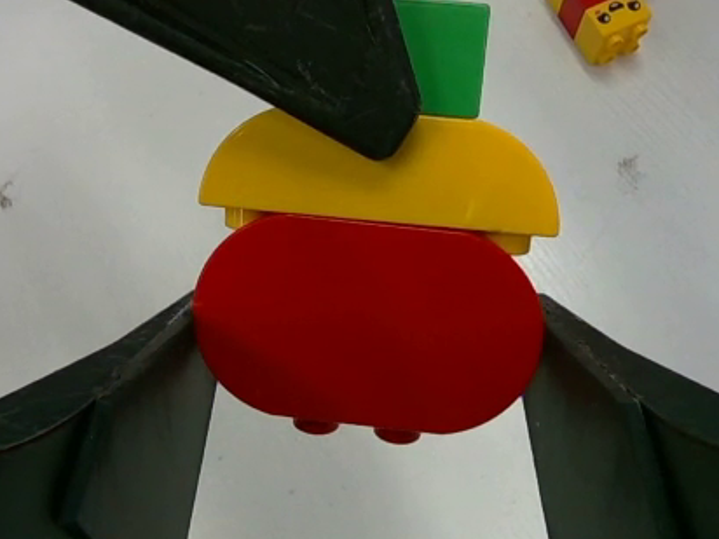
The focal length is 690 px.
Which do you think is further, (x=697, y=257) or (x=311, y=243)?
(x=697, y=257)

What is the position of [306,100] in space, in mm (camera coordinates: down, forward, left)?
(-27, 108, 8)

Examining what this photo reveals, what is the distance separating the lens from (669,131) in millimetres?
376

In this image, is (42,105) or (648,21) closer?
(648,21)

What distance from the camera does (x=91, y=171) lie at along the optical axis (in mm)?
396

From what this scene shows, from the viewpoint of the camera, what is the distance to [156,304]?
1.224 feet

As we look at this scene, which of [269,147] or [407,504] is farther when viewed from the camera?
[407,504]

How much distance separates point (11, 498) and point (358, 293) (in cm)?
6.7

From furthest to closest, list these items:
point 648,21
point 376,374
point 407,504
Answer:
1. point 648,21
2. point 407,504
3. point 376,374

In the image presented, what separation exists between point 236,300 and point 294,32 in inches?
1.90

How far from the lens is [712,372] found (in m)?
0.343

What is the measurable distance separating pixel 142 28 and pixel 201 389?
68 mm

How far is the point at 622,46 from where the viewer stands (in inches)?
14.90

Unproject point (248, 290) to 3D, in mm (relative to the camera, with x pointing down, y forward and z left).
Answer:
(4, 124, 20)

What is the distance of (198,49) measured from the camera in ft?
0.335

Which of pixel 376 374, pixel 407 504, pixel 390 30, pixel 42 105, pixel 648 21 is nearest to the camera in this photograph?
pixel 390 30

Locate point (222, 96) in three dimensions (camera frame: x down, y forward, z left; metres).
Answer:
(-0.102, 0.402, 0.081)

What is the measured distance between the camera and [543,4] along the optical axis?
15.81 inches

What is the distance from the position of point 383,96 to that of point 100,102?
346 millimetres

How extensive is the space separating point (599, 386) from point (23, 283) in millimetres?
362

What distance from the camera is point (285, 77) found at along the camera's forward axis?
106mm

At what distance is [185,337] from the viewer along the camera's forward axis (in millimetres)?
123

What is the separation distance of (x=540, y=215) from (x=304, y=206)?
0.041 m
